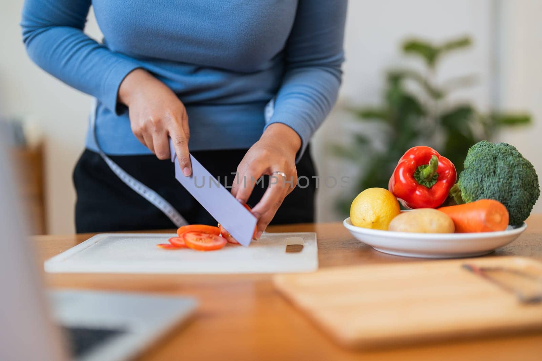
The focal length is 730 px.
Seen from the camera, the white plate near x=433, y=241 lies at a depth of 0.91 m.
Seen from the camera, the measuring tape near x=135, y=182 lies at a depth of 1.20 m.
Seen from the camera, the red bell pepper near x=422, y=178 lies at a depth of 1.04 m.
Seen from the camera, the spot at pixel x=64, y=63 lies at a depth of 1.18 m.
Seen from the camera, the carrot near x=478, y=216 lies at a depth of 0.93 m.
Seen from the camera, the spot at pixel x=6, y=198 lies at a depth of 0.59 m.
